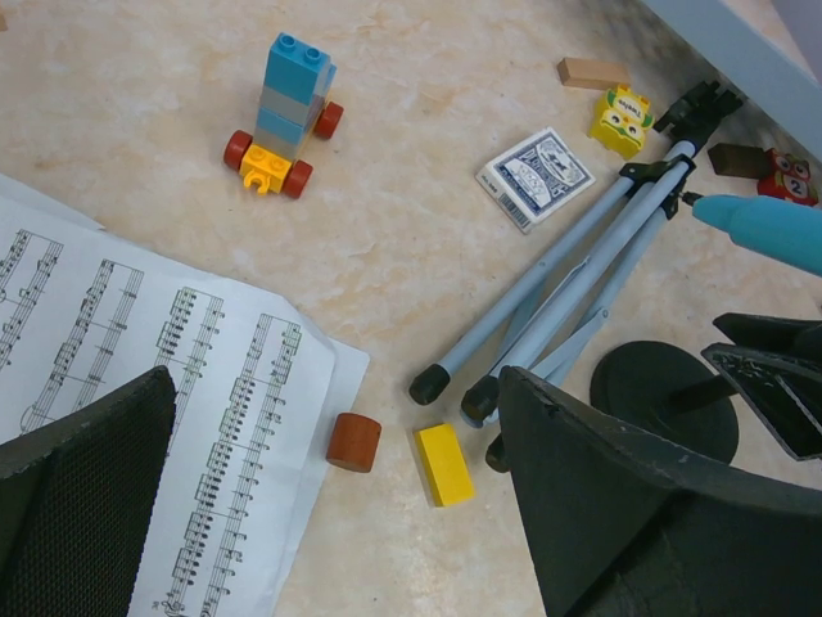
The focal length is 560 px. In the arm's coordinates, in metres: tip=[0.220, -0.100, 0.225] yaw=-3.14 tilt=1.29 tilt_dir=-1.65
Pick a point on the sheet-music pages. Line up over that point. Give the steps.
Sheet-music pages: at (39, 347)
Going straight down, the gripper lands at: (249, 474)
Offset right in the image ≈ -0.127 m
Offset up in the image ≈ 0.065 m
Image right, in the arm's axes = (cos(yaw), sin(yaw)) = (cos(-3.14), sin(-3.14)) = (-1.000, -0.002)
Image up, in the arm's axes = (-sin(yaw), cos(yaw)) = (0.002, -1.000)
Move = offset right × image right + offset up × image up = -0.127 × (-1.000, -0.002) + 0.065 × (0.002, -1.000) = (0.127, -0.065) m
Target = tip + move = (0.220, -0.100) + (0.127, -0.065) = (0.347, -0.165) m
Length of the move = √(0.127² + (-0.065)²) = 0.143 m
Lined up already (within 0.02 m)? 0.143 ≥ 0.02, so no
